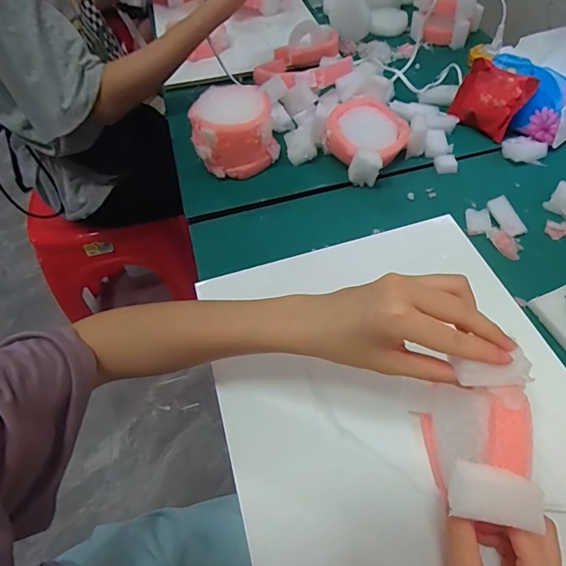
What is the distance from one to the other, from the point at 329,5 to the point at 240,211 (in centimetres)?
52.9

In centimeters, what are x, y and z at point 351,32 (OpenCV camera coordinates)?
(14.0, -49.4, 84.3)

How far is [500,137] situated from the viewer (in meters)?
0.563

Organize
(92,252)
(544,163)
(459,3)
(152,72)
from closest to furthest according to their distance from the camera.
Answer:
1. (544,163)
2. (152,72)
3. (459,3)
4. (92,252)

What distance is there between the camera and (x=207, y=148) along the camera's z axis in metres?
0.539

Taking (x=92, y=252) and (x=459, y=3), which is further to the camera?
(x=92, y=252)

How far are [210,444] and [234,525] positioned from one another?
2.326ft

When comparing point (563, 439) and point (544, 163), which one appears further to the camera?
point (544, 163)

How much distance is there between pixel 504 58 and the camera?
1.879 feet

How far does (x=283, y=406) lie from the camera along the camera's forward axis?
0.372 m

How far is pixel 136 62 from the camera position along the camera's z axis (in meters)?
0.600

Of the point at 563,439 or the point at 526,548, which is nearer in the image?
the point at 526,548

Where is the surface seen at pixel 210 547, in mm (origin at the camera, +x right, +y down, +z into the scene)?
(-70, 264, 442)

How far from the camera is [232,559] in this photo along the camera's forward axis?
437mm

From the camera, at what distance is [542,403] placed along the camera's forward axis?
1.126 ft

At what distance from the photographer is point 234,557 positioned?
1.436ft

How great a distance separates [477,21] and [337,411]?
757 millimetres

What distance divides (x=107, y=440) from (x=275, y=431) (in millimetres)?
956

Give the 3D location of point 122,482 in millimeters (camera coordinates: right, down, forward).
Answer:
(-375, 479, 1085)

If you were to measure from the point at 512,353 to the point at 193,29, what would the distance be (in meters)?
0.561

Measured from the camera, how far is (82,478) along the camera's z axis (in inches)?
43.47

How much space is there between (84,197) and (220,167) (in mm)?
389

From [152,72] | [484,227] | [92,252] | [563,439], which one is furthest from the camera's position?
[92,252]
